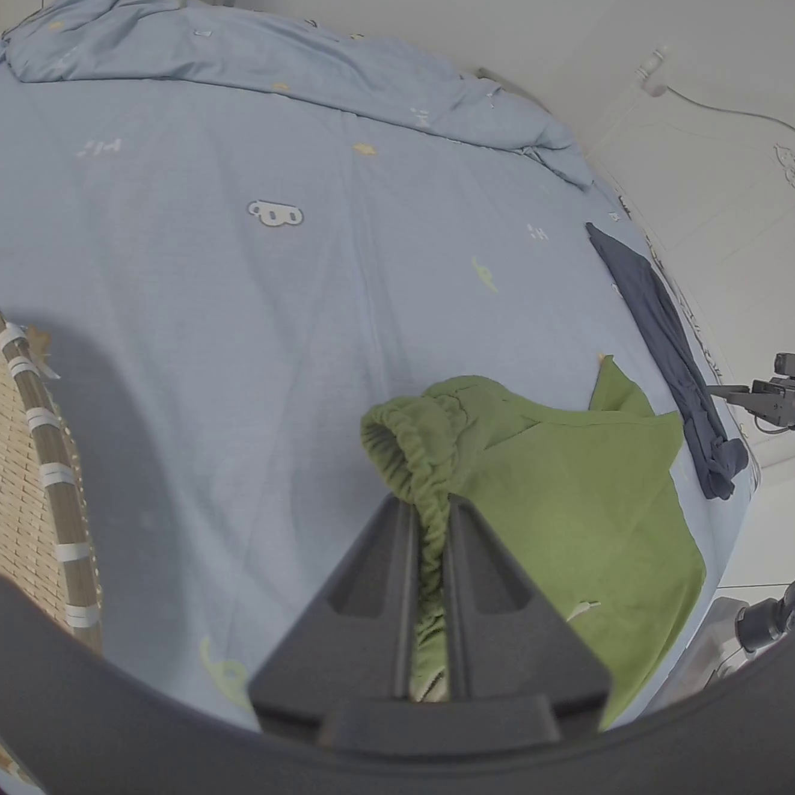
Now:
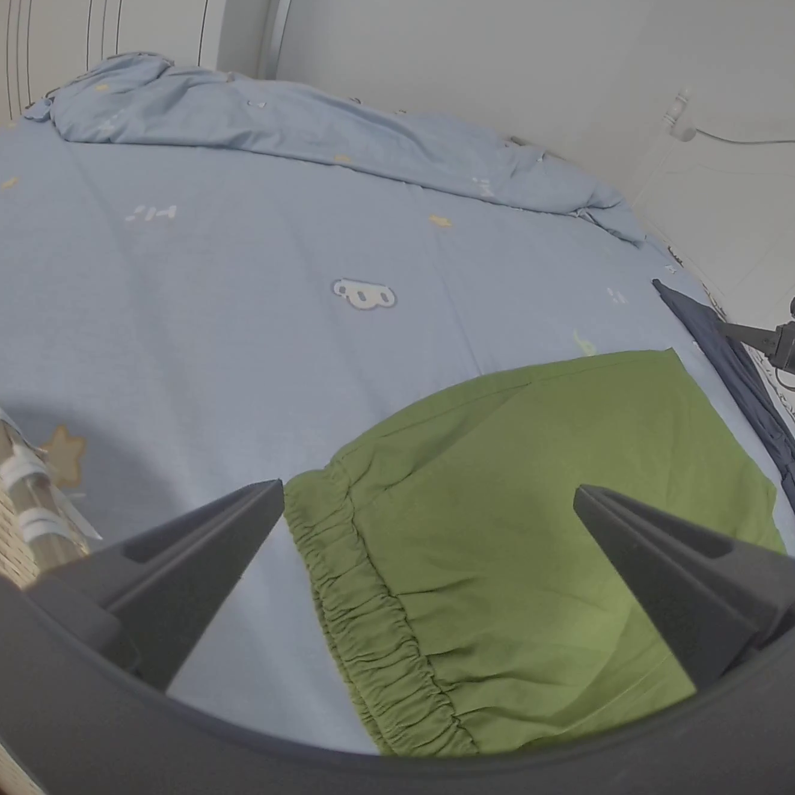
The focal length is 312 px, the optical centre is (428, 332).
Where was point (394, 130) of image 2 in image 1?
[337, 58]
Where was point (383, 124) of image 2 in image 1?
[327, 52]
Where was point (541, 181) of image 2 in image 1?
[485, 116]
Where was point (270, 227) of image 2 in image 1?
[201, 155]
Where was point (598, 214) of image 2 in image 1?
[546, 154]
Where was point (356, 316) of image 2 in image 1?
[265, 232]
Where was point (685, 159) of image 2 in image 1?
[651, 114]
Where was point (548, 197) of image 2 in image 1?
[491, 133]
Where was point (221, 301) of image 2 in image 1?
[155, 221]
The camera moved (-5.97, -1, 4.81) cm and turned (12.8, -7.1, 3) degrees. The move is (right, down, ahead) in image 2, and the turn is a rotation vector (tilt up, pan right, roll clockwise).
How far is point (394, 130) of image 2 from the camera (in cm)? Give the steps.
In image 1: (337, 58)
Lens distortion: too large to triangulate
Depth by eye ≈ 47.0 cm
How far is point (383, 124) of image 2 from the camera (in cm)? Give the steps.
In image 1: (327, 52)
Lens distortion: too large to triangulate
Depth by eye ≈ 46.3 cm
